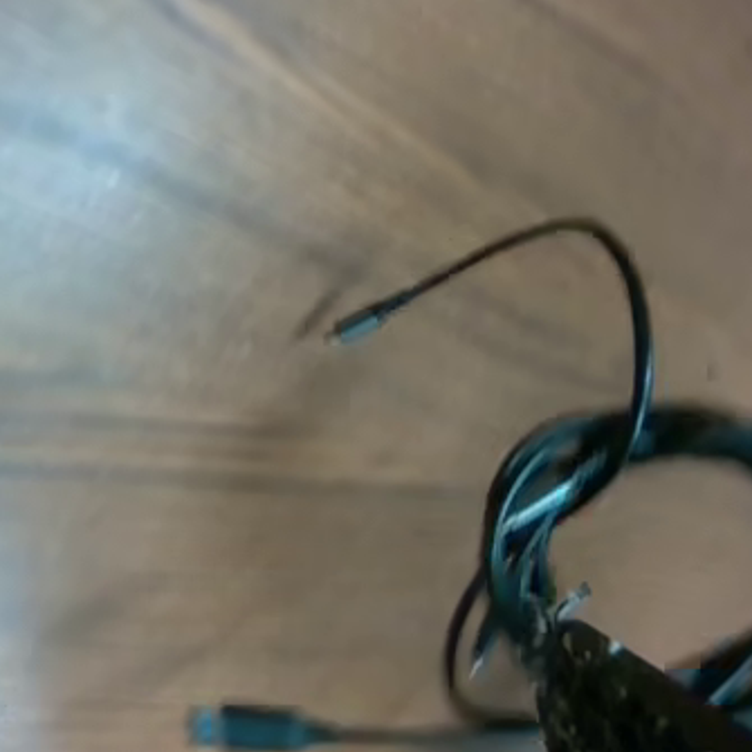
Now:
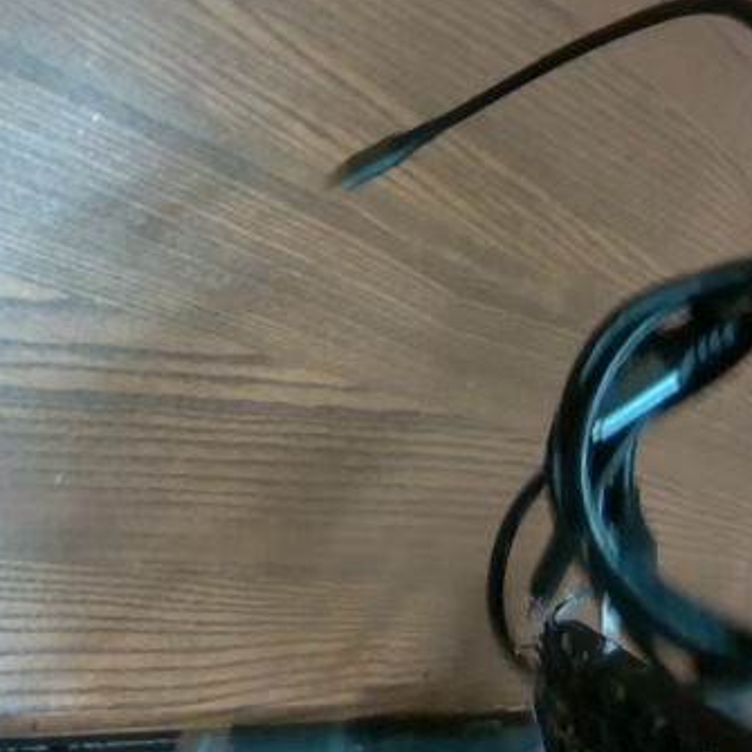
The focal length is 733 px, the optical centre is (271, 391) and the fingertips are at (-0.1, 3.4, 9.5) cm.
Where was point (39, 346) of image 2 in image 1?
[39, 421]
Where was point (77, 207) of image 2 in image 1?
[86, 273]
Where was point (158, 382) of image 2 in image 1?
[164, 458]
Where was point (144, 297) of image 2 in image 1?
[153, 369]
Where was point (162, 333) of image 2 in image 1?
[171, 406]
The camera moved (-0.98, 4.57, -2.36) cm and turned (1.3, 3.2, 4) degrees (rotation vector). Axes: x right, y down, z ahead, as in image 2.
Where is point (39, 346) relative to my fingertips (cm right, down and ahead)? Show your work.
Same point in image 1: (39, 421)
Lens distortion: small
With the camera's turn undone = (39, 421) rotated by (-1.3, -3.2, -4) degrees = (-4, 456)
Parallax in y = 456 - 346 = 110 px
Pixels from centre = 456 - 391 = 65 px
Depth = (focal length · move down - pixels from centre · move ahead) / parallax = (733 · 4.57 - 65 · (-2.36)) / 110 = (3349.81 - (-153.4)) / 110 = 3503.21 / 110 = 31.8 cm
Right of the camera = (x - centre x) · depth / focal length = (39 - 271) · 31.8 / 733 = -10.1 cm
Down from the camera = (y - centre y) · depth / focal length = (346 - 391) · 31.8 / 733 = -2.0 cm
From the fingertips = (right, down, depth) - fingertips = (-10.1, -2.0, 31.8) - (-0.1, 3.4, 9.5) = (-10.0, -5.4, 22.3) cm
Between the fingers? no
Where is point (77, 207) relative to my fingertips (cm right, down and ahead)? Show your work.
Same point in image 1: (86, 273)
Lens distortion: small
With the camera's turn undone = (86, 273) rotated by (-1.3, -3.2, -4) degrees = (35, 303)
Parallax in y = 303 - 207 = 96 px
Pixels from centre = 303 - 391 = -88 px
Depth = (focal length · move down - pixels from centre · move ahead) / parallax = (733 · 4.57 - (-88) · (-2.36)) / 96 = (3349.81 - 207.68) / 96 = 3142.13 / 96 = 32.7 cm
Right of the camera = (x - centre x) · depth / focal length = (77 - 271) · 32.7 / 733 = -8.7 cm
Down from the camera = (y - centre y) · depth / focal length = (207 - 391) · 32.7 / 733 = -8.2 cm
From the fingertips = (right, down, depth) - fingertips = (-8.7, -8.2, 32.7) - (-0.1, 3.4, 9.5) = (-8.6, -11.6, 23.2) cm
Between the fingers? no
